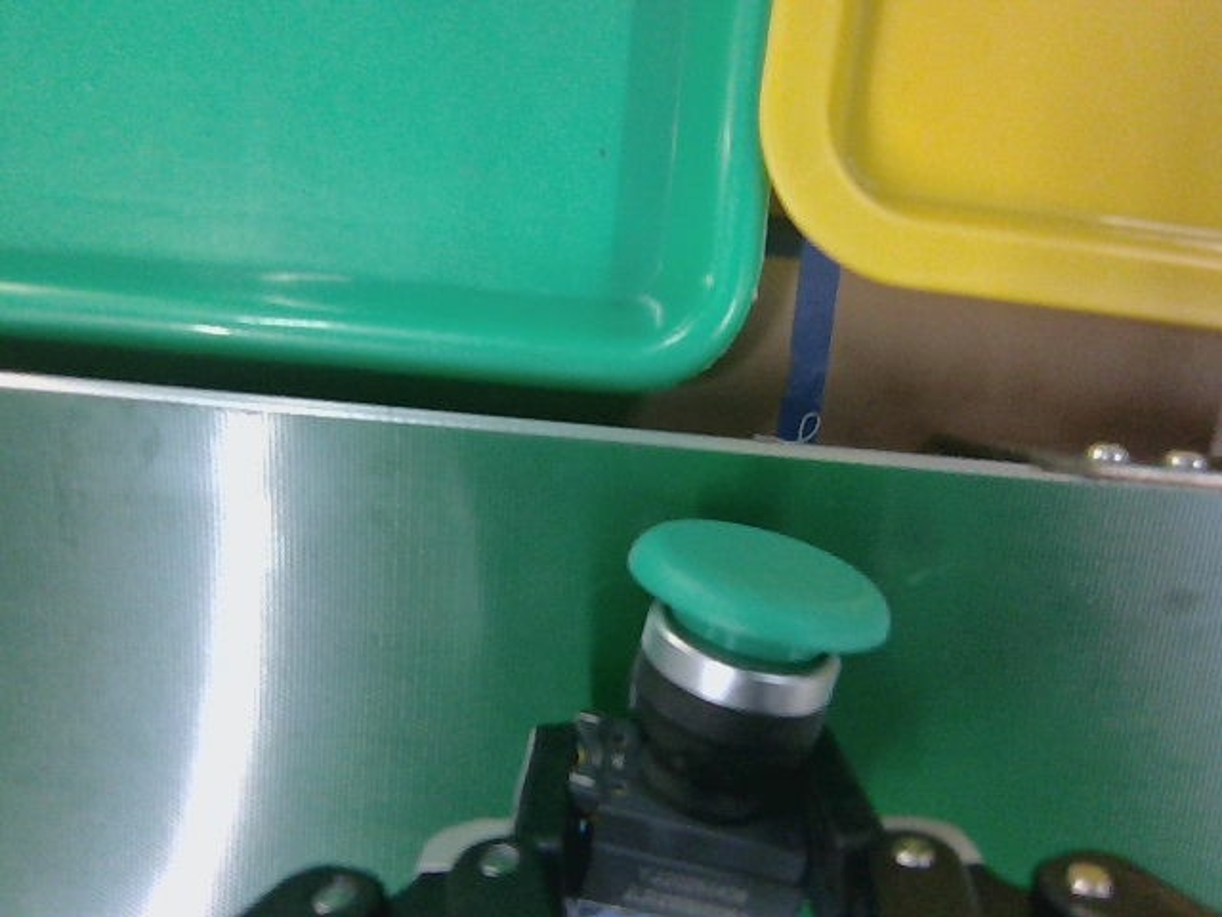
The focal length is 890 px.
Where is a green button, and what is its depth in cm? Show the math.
Pixel: (766, 597)
Edge pixels: (631, 555), (885, 634)
Size in pixels = √((885 − 631)² + (634 − 555)²) = 266 px
Physical size ≈ 4.0 cm
Distance = focal length × physical size / size in pixels = 890 × 4.0 / 266 = 13.4 cm
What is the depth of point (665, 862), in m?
0.13
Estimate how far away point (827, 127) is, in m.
0.19
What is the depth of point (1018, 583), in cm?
15.7
